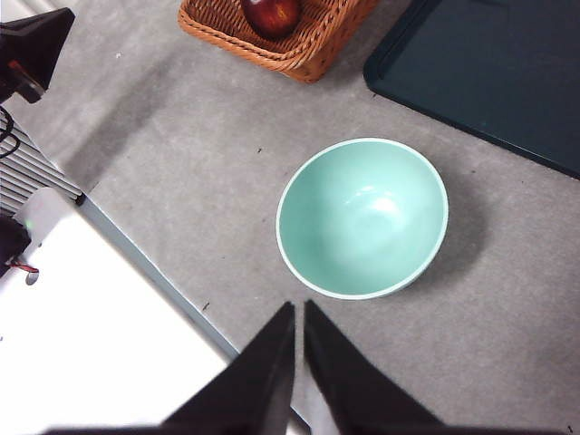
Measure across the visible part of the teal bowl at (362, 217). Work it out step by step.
Physical size: about 11.8 cm
Edge pixels: (276, 219), (448, 219)
Size in the image = 448 - 276 = 172 px
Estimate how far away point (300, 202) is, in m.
0.32
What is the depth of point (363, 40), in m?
0.41
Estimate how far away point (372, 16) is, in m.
0.42
